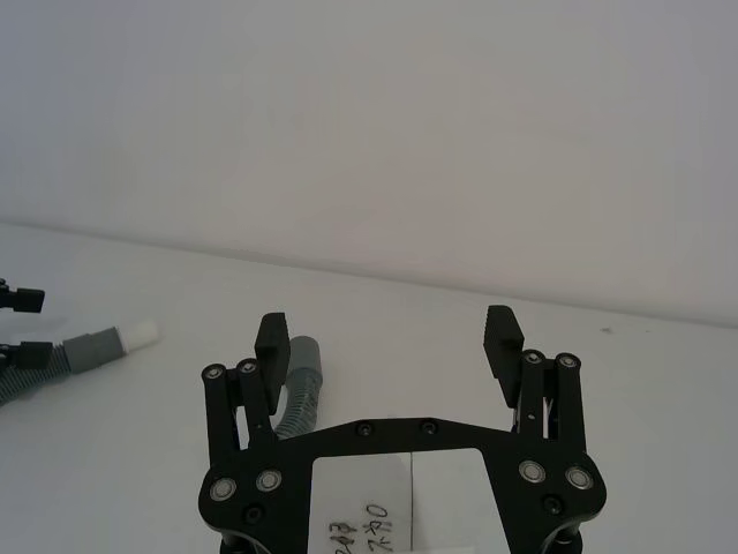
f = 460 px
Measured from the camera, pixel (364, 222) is 46.5 centimetres away.
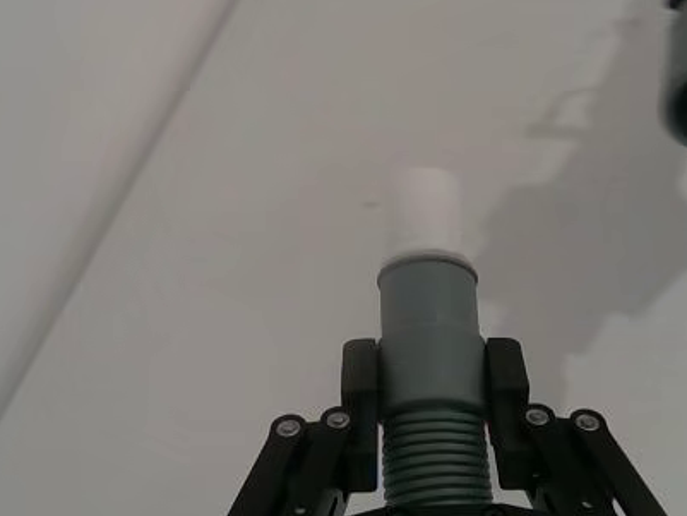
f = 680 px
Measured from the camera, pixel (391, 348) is 15.4 centimetres away.
